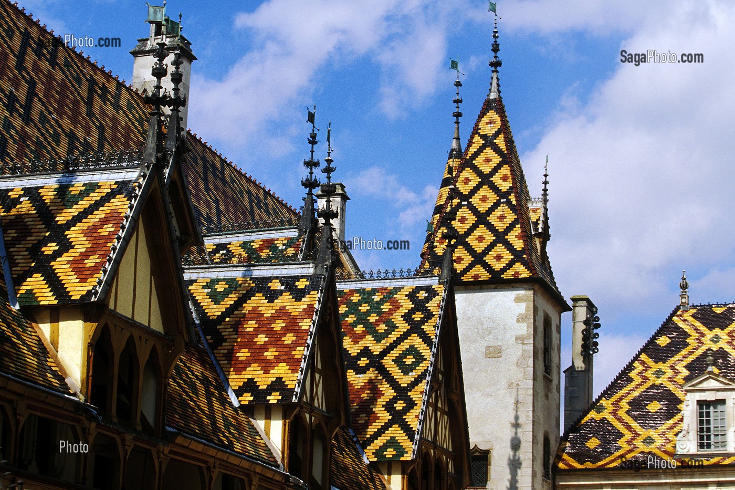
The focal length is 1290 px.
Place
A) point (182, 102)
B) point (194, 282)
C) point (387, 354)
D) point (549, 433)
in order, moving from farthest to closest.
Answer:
point (549, 433)
point (387, 354)
point (194, 282)
point (182, 102)

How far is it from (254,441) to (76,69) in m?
11.2

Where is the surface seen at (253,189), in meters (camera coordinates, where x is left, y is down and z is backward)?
(3.04, -1.47, -34.41)

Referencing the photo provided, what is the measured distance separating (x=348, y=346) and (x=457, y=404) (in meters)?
2.45

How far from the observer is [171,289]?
566 inches

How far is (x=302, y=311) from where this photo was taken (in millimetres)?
18422

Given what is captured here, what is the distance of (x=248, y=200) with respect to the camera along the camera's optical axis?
33000 millimetres

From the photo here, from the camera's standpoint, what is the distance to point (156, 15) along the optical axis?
33.0m

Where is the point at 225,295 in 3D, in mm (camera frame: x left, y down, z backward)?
(2117, 751, -19188)

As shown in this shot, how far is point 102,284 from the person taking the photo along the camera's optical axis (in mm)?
12852

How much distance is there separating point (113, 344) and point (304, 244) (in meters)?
9.50

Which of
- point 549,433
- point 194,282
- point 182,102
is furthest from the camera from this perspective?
point 549,433

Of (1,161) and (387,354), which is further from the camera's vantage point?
(387,354)

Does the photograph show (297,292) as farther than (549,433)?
No

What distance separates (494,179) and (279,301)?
18.1 m

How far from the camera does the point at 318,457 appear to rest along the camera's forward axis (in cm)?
1870

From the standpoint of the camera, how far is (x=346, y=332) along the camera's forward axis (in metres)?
23.8

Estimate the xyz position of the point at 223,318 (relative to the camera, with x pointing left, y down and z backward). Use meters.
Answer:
(2.09, 1.07, -18.72)

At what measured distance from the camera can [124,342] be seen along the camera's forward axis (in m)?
13.4

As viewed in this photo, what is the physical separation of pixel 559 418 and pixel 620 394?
3.13 m

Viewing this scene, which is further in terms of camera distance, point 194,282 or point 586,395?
point 586,395

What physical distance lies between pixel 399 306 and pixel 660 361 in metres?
18.1

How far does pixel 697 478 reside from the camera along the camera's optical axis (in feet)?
120
